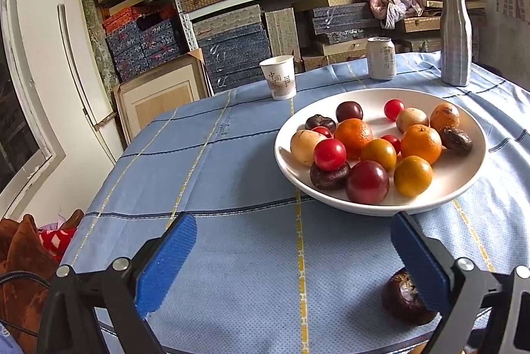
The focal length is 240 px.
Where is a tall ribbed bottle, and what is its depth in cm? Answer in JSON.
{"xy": [455, 35], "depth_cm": 35.6}
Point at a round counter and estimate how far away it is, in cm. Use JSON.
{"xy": [234, 264], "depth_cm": 19.4}
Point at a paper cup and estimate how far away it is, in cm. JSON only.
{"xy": [279, 77], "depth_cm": 47.1}
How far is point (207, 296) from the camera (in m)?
0.169
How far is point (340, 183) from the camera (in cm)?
22.5
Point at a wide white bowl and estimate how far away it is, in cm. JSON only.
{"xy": [467, 172], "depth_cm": 19.5}
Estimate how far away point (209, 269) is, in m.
0.192
